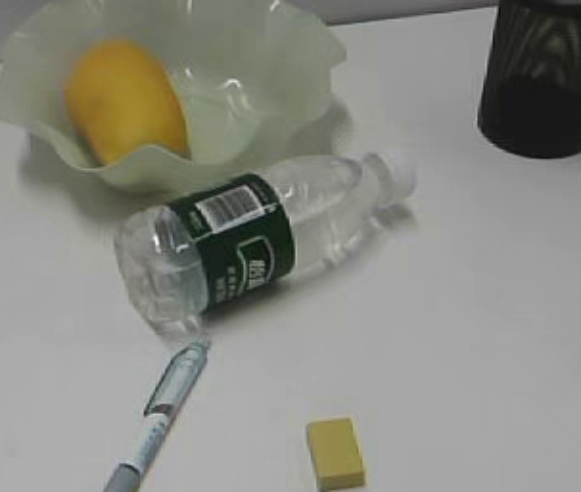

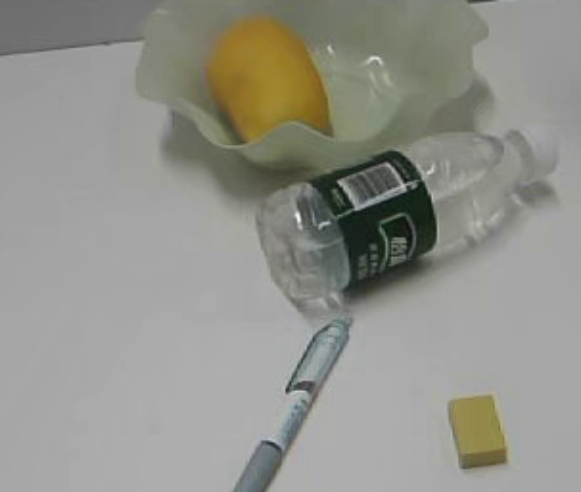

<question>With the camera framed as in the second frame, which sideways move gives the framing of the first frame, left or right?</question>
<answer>right</answer>
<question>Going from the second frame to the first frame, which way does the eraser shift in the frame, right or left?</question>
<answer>left</answer>
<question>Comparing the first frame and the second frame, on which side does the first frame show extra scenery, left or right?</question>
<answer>right</answer>
